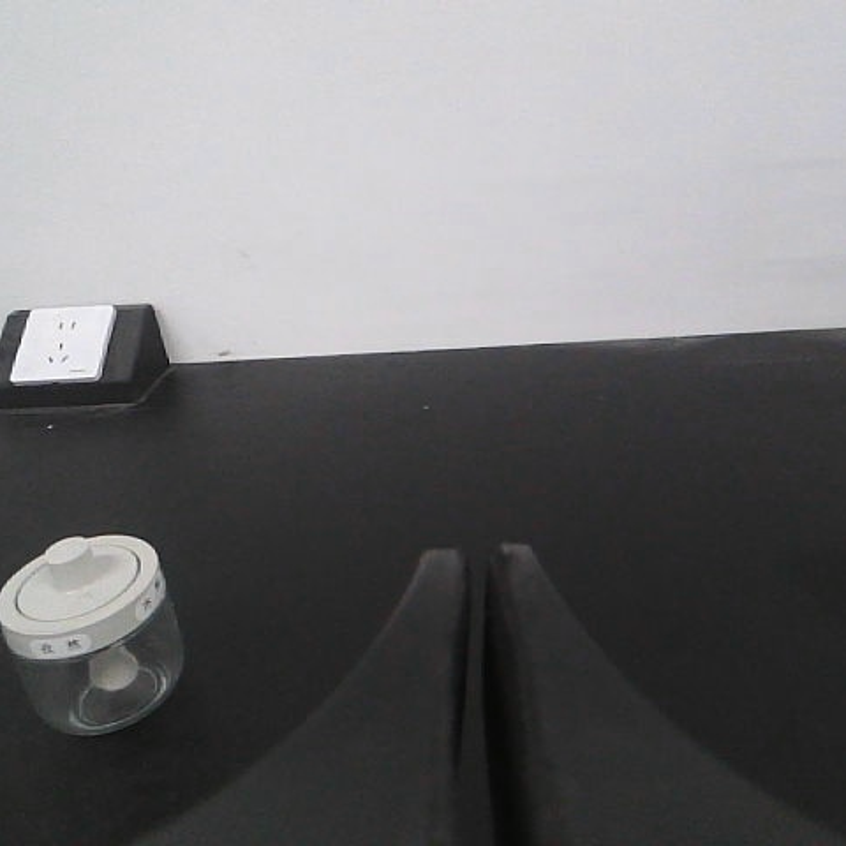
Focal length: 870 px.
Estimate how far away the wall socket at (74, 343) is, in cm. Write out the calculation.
Actual size ~ 8.9 cm
Edges: (18, 347), (108, 342)
Apparent size = sqrt((108 - 18)**2 + (347 - 342)**2) = 90 px
Depth = focal length * actual size / apparent size = 870 * 8.9 / 90 = 86.0 cm
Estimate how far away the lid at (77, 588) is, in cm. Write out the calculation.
Actual size ~ 6.3 cm
Edges: (61, 539), (98, 650)
Apparent size = sqrt((98 - 61)**2 + (650 - 539)**2) = 117 px
Depth = focal length * actual size / apparent size = 870 * 6.3 / 117 = 46.8 cm
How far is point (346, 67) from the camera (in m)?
0.776
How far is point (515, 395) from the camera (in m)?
0.800
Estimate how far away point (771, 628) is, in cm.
50.8
